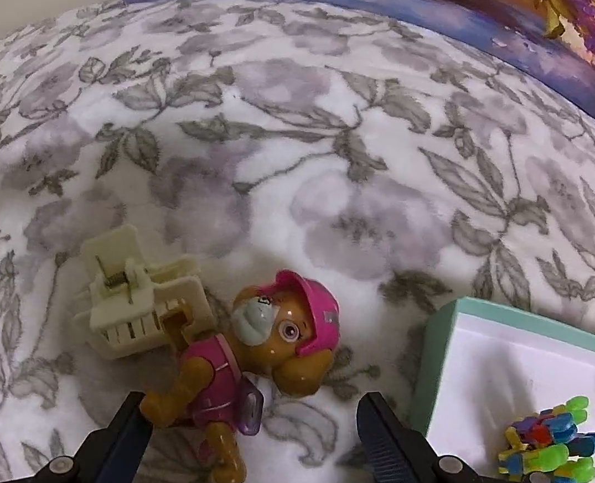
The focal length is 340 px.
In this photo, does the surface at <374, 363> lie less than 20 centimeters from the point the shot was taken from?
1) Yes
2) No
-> 1
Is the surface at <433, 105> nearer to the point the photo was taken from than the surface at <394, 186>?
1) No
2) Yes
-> 1
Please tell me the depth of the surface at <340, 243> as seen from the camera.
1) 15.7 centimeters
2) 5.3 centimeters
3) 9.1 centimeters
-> 1
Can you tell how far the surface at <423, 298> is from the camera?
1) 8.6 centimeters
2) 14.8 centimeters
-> 2
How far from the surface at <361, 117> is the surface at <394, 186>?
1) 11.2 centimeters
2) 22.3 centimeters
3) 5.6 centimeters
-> 3
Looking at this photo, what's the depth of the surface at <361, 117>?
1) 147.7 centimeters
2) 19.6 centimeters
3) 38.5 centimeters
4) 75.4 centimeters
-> 2
